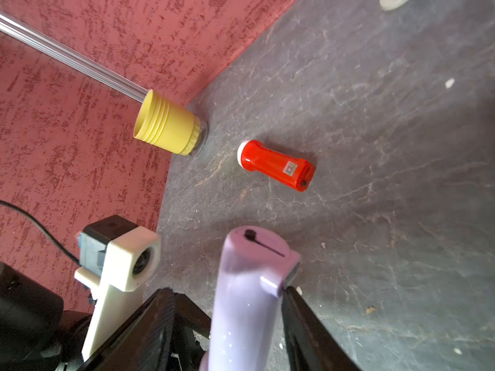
the red flashlight at (276,164) sideways correction ... right: 2.7 in
the yellow cup at (167,131) lateral offset ... left: 5.3 in
